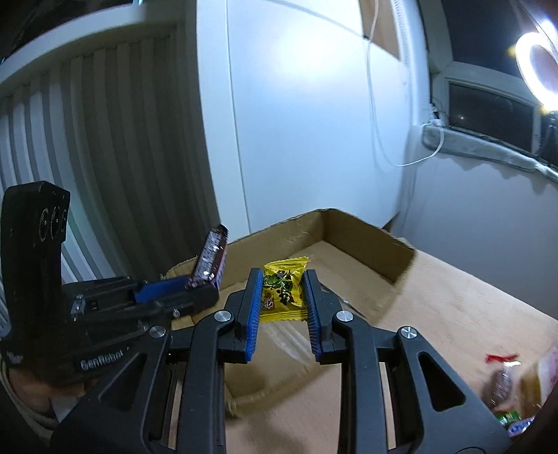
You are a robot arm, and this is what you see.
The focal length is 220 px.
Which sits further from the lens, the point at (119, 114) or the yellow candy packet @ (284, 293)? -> Probably the point at (119, 114).
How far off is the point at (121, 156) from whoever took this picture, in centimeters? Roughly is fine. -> 25 cm from the camera.
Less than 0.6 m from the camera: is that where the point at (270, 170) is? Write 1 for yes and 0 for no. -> 1
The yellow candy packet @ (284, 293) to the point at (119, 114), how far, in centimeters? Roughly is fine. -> The distance is about 32 cm.
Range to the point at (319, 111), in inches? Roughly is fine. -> 12 in from the camera.
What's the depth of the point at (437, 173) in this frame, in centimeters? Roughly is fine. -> Close to 55 cm.
